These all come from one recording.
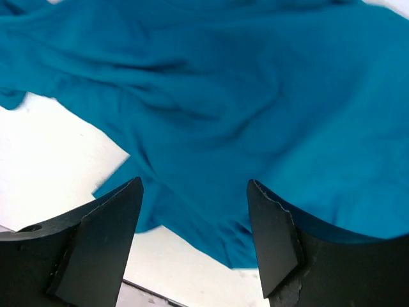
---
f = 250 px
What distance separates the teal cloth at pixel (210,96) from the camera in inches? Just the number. 7.8
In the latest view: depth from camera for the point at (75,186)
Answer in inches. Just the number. 12.2
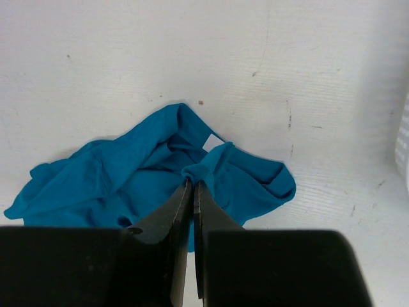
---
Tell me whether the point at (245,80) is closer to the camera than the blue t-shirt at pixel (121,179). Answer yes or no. Yes.
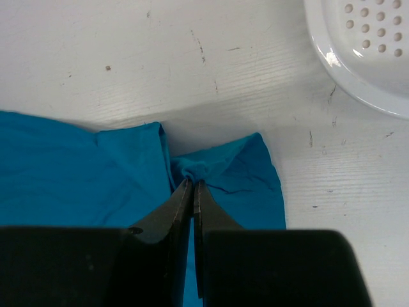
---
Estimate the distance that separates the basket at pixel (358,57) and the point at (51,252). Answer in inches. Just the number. 9.7
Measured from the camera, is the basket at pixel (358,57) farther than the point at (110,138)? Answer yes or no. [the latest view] No.
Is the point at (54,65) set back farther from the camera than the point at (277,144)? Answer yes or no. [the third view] Yes.
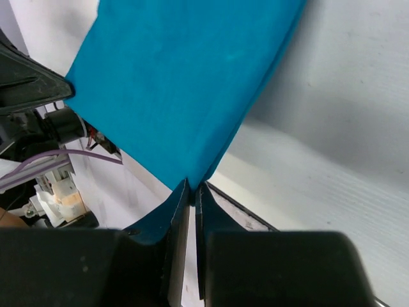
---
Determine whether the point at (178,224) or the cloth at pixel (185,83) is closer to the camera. point at (178,224)
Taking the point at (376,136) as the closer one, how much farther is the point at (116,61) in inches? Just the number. 3.6
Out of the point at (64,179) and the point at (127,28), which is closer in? point at (127,28)
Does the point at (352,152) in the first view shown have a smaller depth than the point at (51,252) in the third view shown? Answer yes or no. No.
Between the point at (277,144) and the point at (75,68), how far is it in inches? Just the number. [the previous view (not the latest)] 9.8
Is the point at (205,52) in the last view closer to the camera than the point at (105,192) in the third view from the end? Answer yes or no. Yes.
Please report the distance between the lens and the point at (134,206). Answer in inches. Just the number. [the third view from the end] 14.0
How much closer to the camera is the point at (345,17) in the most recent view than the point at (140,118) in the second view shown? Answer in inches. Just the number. 8.7
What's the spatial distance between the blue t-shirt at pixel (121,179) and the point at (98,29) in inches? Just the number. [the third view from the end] 8.1
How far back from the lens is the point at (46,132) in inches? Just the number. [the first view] 11.2
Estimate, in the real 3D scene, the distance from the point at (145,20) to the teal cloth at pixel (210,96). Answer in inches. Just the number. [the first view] 3.2
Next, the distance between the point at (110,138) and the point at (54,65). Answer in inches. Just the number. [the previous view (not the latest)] 4.5
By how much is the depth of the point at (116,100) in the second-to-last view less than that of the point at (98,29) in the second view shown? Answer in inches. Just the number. 1.9
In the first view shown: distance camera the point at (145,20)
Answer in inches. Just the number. 7.8
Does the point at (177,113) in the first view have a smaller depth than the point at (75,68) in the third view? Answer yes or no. Yes.
